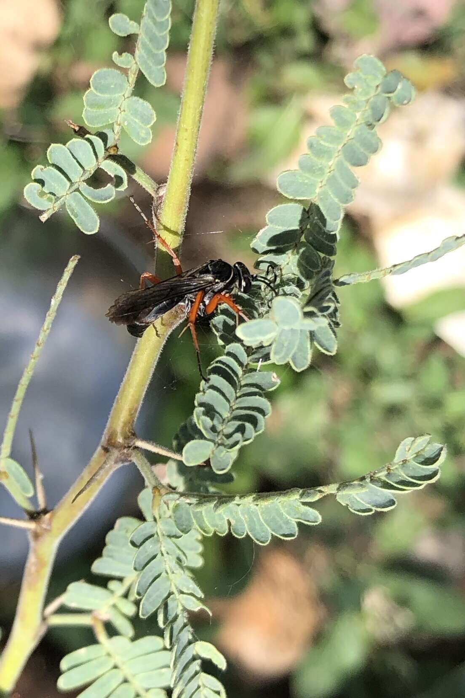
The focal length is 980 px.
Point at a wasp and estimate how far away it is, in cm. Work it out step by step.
Position in the image: (183, 292)
Opposite edges: (106, 313), (265, 277)
Apparent size = sqrt((265 - 106)^2 + (313 - 277)^2) = 163 px
Real size: about 1.7 cm
Depth = focal length * real size / apparent size = 980 * 1.7 / 163 = 10.2 cm
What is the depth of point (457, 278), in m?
0.223
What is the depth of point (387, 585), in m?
0.207
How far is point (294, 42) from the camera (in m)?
0.207
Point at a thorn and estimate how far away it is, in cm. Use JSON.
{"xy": [38, 476], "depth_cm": 10.6}
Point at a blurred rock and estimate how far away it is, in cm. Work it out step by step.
Position in the image: (270, 616)
Opposite edges: (249, 677), (295, 557)
Apparent size = sqrt((295 - 249)^2 + (677 - 557)^2) = 129 px
Real size: about 2.7 cm
Depth = focal length * real size / apparent size = 980 * 2.7 / 129 = 20.5 cm
